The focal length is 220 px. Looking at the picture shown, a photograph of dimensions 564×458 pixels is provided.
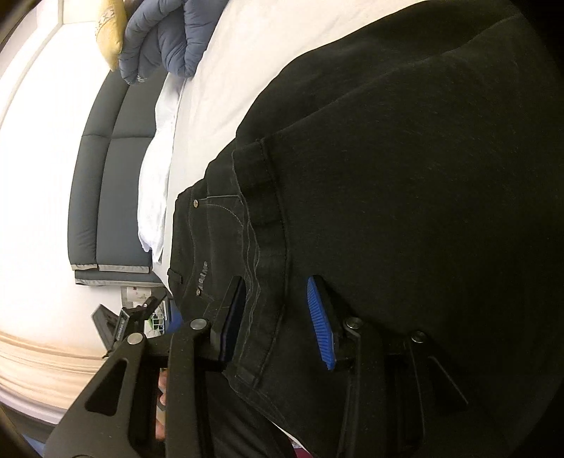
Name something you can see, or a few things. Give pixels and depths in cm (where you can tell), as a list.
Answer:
- pants (405, 169)
- dark grey sofa (105, 169): 111.8 cm

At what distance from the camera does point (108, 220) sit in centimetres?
116.6

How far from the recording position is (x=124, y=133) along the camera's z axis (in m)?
1.158

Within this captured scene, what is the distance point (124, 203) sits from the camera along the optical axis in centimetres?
123.0

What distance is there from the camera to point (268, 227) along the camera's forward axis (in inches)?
5.46

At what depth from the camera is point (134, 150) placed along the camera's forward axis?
4.017 ft

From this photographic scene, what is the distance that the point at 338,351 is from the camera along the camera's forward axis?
0.214ft
